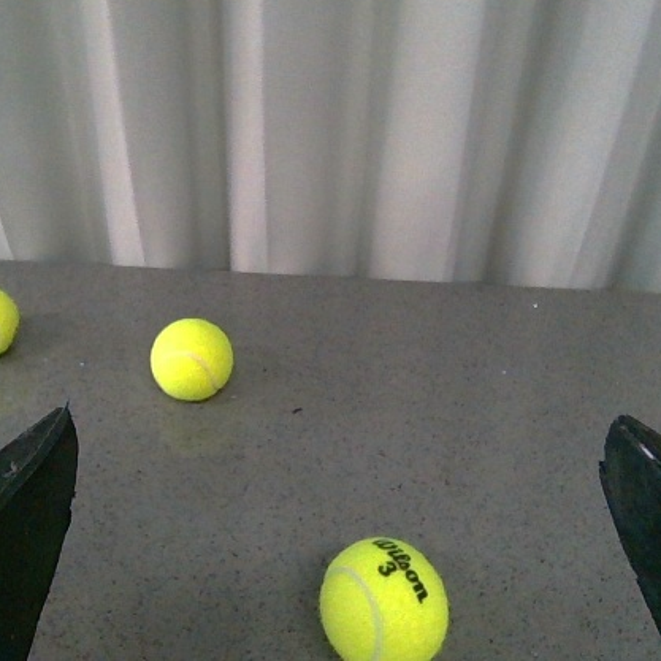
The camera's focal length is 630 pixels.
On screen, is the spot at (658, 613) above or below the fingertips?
below
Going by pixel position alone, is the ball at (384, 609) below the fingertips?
yes
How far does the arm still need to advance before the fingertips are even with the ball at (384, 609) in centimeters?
11.6
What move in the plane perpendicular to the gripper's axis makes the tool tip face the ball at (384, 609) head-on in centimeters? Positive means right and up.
[+4.5, -22.7]
